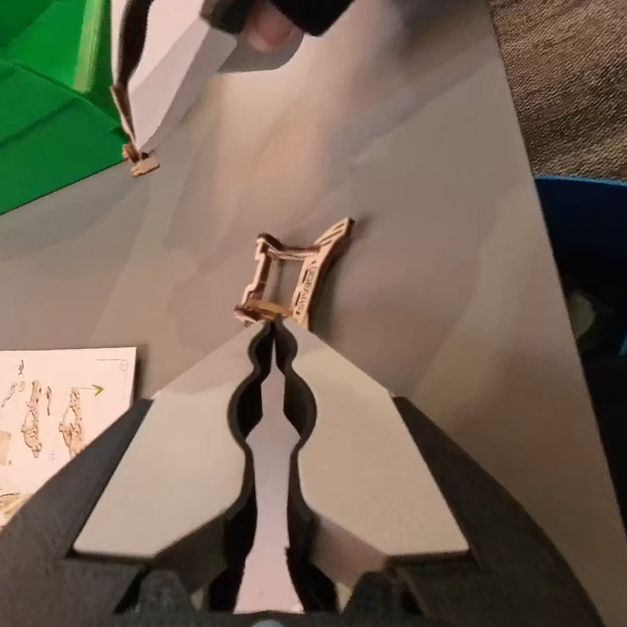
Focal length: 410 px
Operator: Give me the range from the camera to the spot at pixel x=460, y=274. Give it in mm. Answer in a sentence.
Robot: In this image, the depth of the spot at pixel x=460, y=274 is roughly 155 mm.
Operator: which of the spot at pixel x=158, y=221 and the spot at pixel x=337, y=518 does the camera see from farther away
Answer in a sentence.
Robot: Of the pair the spot at pixel x=158, y=221 and the spot at pixel x=337, y=518, the one farther out is the spot at pixel x=158, y=221.
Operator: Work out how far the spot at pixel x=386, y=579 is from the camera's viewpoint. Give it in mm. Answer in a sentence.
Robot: The spot at pixel x=386, y=579 is at a depth of 56 mm.
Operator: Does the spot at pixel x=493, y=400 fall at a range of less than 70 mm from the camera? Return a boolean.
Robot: False
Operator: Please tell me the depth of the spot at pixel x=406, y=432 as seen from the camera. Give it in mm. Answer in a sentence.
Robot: The distance between the lens and the spot at pixel x=406, y=432 is 85 mm.
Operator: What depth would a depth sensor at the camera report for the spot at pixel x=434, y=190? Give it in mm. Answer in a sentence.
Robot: From the lens, the spot at pixel x=434, y=190 is about 168 mm away.
